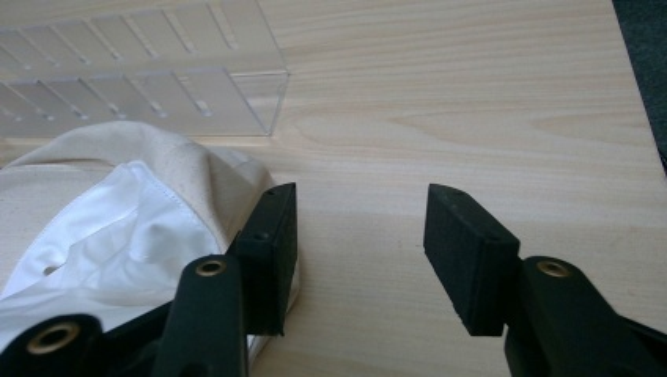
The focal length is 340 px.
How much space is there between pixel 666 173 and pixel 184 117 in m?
0.294

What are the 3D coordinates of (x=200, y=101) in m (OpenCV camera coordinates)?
(-0.088, -0.058, 0.227)

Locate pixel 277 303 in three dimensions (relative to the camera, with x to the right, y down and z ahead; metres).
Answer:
(-0.012, 0.025, 0.075)

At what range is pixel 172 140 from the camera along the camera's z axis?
0.528ft

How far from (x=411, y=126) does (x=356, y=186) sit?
0.056 metres

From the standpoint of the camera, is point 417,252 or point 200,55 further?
point 200,55

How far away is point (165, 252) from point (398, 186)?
0.431 ft

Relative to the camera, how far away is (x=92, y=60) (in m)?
0.306

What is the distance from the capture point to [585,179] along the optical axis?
0.184 metres

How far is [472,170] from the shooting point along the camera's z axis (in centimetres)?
20.2

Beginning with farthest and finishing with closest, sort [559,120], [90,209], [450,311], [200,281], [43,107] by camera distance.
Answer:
[43,107] > [90,209] > [559,120] > [450,311] > [200,281]

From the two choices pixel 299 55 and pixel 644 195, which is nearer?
pixel 644 195

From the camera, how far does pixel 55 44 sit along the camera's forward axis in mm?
296

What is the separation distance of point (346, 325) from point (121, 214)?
0.166 meters

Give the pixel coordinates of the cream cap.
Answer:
(118, 228)

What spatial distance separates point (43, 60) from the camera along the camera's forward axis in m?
0.316

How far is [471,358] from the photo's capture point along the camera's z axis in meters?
0.159

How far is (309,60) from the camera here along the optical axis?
11.01 inches
